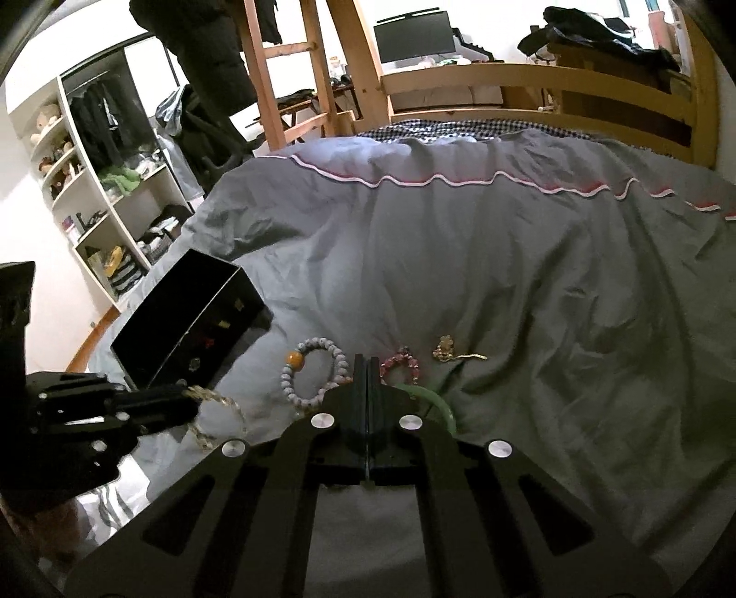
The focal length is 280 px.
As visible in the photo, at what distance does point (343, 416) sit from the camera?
0.08 m

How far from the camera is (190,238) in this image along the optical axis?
35.1 cm

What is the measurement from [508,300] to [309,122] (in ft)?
2.61

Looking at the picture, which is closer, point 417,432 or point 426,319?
point 417,432

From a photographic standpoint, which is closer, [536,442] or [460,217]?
[536,442]

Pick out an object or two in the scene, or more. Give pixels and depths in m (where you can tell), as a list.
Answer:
- gold brooch [446,342]: 0.221 m
- clear-yellow crystal bead bracelet [216,414]

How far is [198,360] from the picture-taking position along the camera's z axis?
0.792 ft

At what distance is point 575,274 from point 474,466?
0.22 metres

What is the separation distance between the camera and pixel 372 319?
0.834ft

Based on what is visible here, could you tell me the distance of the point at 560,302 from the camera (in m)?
0.20

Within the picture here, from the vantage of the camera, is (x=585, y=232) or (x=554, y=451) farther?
(x=585, y=232)

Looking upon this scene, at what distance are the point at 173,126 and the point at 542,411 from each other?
62.08 inches

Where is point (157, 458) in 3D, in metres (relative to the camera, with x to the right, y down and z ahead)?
(-0.214, 0.161, 0.194)

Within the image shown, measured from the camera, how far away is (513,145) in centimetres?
39.8

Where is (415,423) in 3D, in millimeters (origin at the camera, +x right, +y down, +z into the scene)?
(14, 36, 77)

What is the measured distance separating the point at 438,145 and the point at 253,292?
41.2 centimetres

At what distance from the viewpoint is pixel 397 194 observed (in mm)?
372

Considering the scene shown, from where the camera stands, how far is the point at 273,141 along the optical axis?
65.4cm
